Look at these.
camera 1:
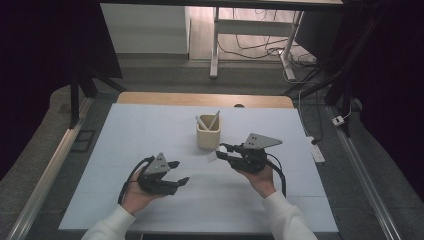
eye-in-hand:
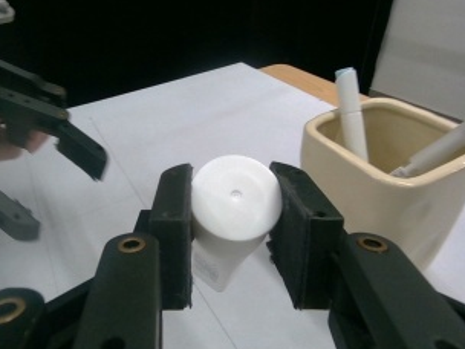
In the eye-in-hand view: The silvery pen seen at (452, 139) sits two hundred millimetres from the camera.
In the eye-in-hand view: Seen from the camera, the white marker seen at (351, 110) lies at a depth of two hundred twenty millimetres.
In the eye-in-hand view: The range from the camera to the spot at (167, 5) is nine hundred sixty-two millimetres.
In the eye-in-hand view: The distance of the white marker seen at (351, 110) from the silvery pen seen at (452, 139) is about fifty-seven millimetres.
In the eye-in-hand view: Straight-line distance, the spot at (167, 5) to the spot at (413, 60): one thousand two hundred sixty-seven millimetres.
